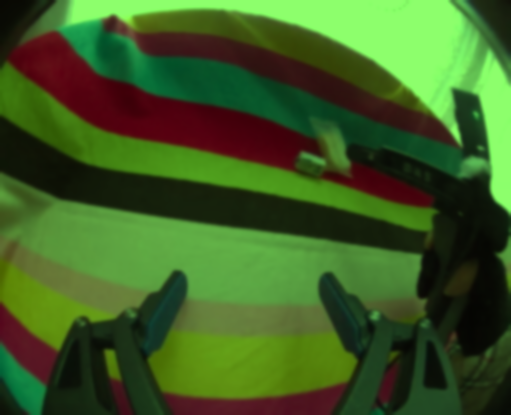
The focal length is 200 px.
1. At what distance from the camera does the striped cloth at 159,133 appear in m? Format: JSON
{"result_m": 0.183}
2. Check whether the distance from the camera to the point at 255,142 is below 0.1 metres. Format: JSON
{"result": false}
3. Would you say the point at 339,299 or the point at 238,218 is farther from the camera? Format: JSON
{"result": "point at 238,218"}
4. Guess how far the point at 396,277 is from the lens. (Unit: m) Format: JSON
{"result_m": 0.169}
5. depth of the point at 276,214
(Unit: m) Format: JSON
{"result_m": 0.176}
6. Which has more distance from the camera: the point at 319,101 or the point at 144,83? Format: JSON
{"result": "point at 319,101"}
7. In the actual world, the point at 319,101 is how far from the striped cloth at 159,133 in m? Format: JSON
{"result_m": 0.204}
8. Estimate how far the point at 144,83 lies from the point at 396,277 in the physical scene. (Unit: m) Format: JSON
{"result_m": 0.366}
